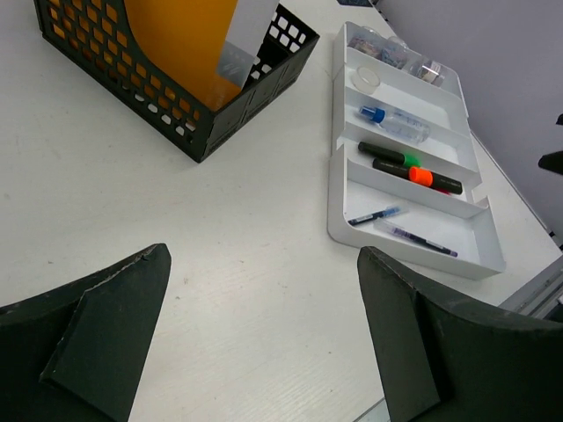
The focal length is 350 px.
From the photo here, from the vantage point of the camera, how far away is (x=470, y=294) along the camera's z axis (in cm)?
49.7

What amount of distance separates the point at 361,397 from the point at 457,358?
0.351m

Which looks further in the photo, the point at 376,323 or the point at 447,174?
the point at 447,174

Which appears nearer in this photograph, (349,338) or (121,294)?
(121,294)

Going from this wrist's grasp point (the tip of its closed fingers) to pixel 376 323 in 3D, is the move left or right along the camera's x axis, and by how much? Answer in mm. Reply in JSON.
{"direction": "right", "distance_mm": 42}

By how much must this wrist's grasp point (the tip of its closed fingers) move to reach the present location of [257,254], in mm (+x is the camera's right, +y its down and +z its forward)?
(-15, 30, 252)

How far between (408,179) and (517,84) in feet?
1.176

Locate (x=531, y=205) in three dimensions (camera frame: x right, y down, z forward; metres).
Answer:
(0.527, -0.019, 0.701)

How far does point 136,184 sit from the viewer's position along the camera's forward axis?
0.386 m

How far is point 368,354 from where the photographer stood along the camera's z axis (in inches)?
15.57

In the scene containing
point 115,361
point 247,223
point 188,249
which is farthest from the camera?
point 247,223

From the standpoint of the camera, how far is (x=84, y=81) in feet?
1.380

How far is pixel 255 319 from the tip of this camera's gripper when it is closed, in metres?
0.237

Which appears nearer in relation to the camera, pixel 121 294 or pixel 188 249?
pixel 121 294

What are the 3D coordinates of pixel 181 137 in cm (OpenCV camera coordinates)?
(-11.1, -9.1, 40.9)

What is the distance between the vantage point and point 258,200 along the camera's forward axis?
0.436 m

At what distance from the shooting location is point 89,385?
0.088m

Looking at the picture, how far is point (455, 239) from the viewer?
53.3 cm

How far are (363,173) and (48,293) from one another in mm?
447

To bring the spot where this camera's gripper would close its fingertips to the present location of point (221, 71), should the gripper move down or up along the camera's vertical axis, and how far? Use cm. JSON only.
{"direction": "up", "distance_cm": 17.4}

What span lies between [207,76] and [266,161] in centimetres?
13.3

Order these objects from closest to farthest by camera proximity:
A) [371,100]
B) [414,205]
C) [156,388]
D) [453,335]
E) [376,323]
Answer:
1. [453,335]
2. [376,323]
3. [156,388]
4. [414,205]
5. [371,100]

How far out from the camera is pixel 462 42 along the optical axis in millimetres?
730

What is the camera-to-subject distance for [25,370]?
0.216ft

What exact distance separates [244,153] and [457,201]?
331 mm

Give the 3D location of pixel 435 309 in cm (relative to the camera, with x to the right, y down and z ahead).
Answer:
(3.7, 2.2, 7.9)

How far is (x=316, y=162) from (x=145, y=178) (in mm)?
238
